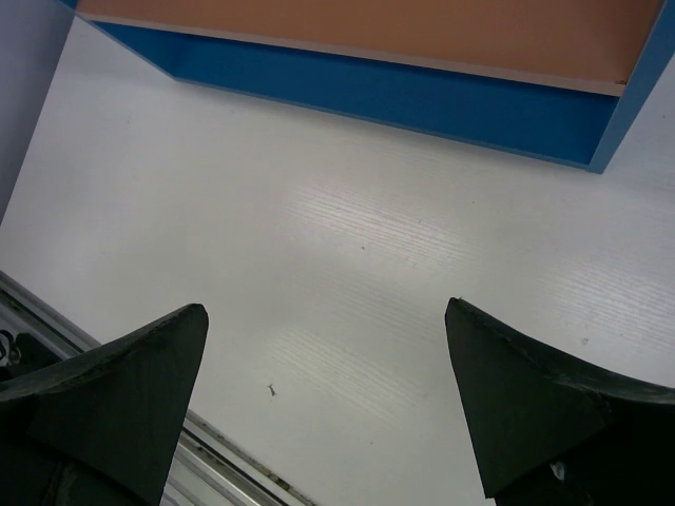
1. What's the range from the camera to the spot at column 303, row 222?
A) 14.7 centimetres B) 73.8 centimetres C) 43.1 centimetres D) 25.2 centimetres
C
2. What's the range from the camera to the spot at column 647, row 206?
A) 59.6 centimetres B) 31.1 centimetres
B
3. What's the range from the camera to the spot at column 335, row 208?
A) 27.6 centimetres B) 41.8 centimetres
B
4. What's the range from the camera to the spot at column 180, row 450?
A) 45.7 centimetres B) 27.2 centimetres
A
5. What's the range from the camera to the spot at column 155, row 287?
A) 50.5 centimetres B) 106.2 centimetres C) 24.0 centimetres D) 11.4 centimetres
A
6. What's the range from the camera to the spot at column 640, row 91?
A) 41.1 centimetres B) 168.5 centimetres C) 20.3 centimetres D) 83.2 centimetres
C
